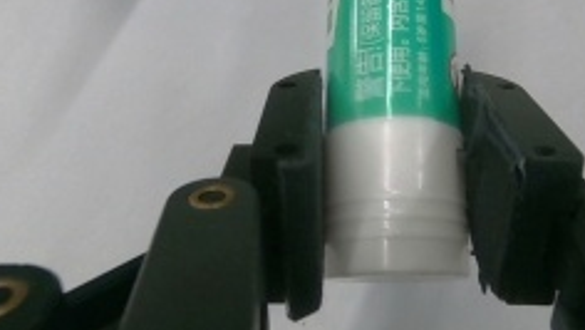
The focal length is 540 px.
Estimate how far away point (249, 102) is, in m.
0.190
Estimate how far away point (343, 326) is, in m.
0.164
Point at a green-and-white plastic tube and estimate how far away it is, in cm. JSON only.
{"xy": [395, 227], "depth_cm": 8.3}
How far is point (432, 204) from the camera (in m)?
0.084
